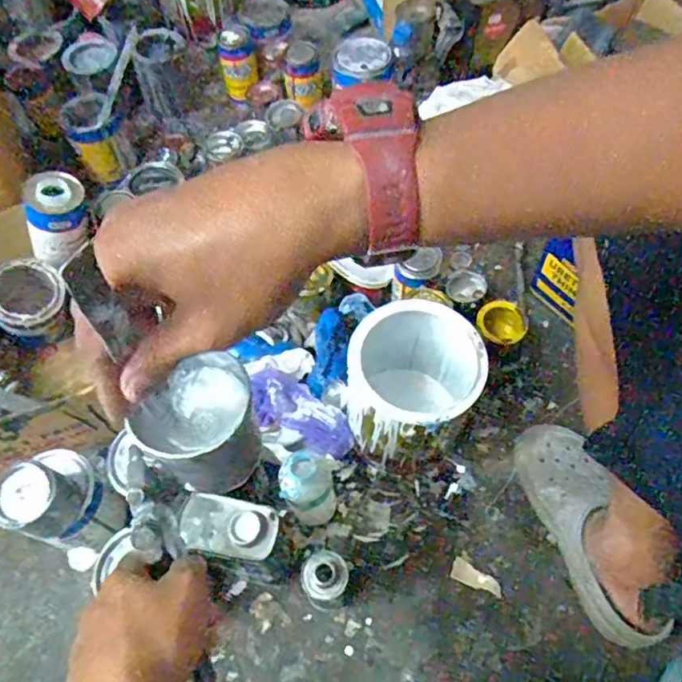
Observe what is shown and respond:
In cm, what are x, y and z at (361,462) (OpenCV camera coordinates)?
(2.9, 17.5, 85.5)

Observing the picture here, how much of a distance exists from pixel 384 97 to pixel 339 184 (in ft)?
0.143

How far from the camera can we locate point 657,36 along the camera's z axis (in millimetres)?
1125

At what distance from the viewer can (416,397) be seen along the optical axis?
0.932m

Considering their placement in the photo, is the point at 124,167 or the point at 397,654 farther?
the point at 124,167

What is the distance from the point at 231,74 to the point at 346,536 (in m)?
0.925

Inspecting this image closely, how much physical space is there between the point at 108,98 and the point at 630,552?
108.0cm

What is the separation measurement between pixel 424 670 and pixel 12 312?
0.734 m

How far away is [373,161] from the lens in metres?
0.236

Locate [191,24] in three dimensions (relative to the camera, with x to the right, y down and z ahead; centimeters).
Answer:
(-32.8, -69.7, 130.7)

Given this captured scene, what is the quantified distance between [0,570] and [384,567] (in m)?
0.515

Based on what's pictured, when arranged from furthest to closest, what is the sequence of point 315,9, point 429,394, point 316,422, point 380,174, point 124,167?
point 315,9 → point 124,167 → point 429,394 → point 316,422 → point 380,174

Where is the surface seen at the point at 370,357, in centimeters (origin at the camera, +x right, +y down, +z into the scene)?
(4.6, 2.6, 91.4)

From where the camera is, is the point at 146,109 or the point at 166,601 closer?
the point at 166,601

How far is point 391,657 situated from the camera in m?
0.733

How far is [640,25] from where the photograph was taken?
1.121 metres

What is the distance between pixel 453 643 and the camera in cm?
73.8

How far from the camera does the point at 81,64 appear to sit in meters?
1.150

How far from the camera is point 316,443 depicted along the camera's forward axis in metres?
0.812

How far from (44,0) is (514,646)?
1392 mm

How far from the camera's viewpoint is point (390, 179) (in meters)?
0.236

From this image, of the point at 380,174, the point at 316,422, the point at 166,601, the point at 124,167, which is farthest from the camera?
the point at 124,167
